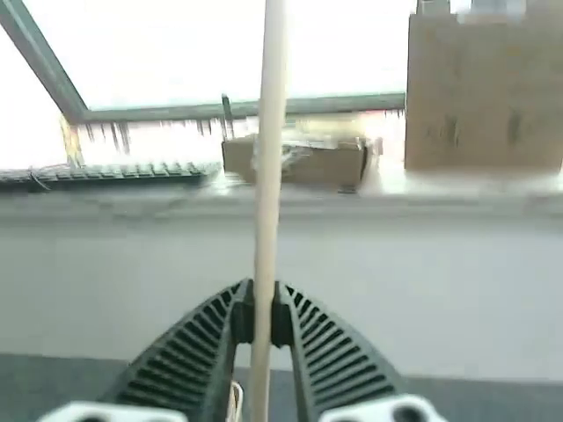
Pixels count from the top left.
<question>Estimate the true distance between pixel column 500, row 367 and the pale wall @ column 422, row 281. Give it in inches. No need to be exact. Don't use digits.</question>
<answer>six inches</answer>
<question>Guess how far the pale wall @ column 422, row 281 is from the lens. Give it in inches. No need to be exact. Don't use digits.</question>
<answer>twenty-one inches</answer>
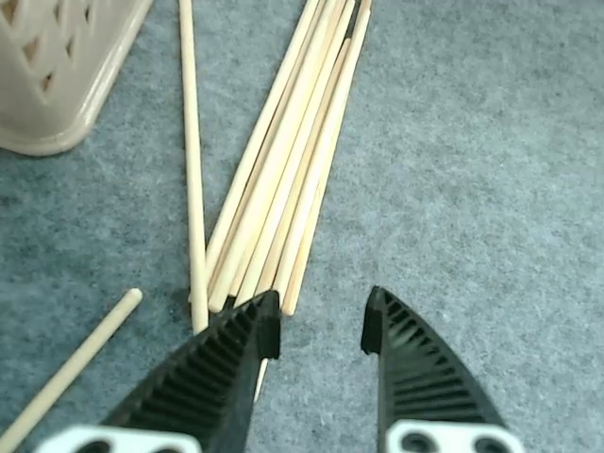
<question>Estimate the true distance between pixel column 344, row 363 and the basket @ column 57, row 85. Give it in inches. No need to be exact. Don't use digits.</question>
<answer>six inches</answer>
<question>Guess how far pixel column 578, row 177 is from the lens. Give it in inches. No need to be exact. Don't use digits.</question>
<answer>nine inches</answer>
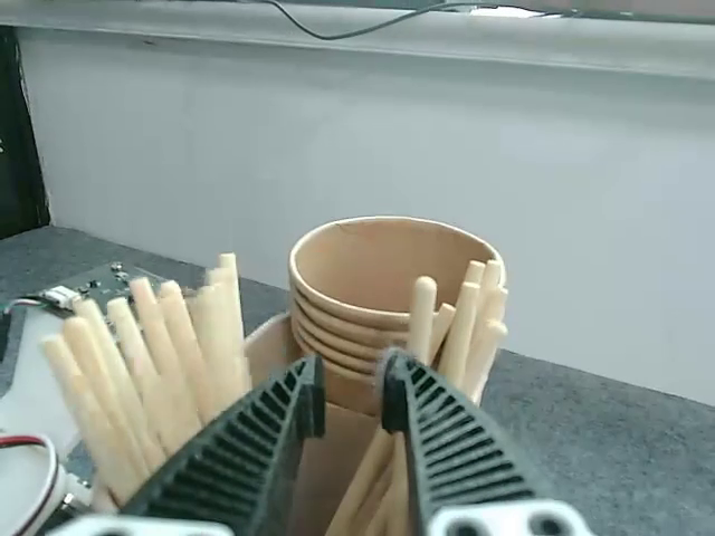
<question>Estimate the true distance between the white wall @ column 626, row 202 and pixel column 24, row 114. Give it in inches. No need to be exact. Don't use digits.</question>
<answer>thirty inches</answer>
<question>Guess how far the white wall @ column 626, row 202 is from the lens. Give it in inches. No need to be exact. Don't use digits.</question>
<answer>sixteen inches</answer>
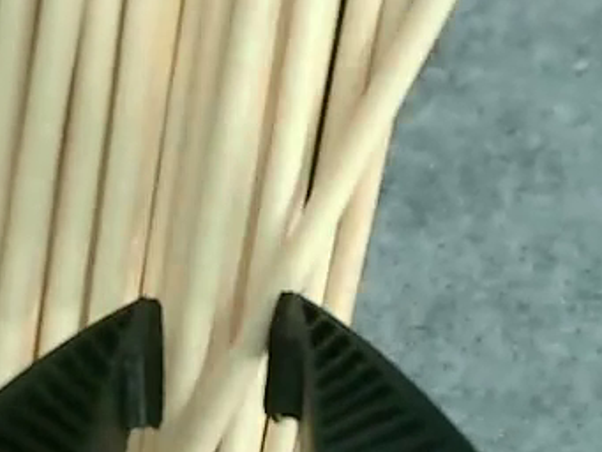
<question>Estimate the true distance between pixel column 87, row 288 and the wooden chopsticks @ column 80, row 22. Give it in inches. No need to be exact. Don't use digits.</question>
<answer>two inches</answer>
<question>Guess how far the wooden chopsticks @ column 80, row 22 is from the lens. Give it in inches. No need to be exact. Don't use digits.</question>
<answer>five inches</answer>
